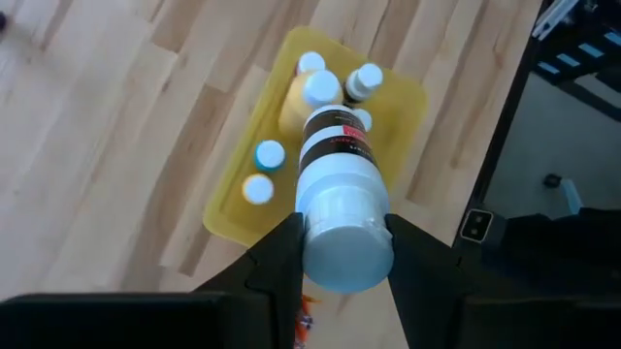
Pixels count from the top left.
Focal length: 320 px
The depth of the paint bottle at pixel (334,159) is 115 millimeters.
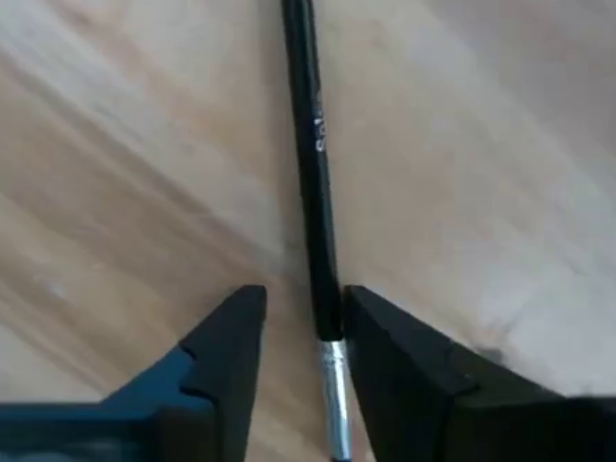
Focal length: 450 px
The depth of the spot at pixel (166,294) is 105 millimeters.
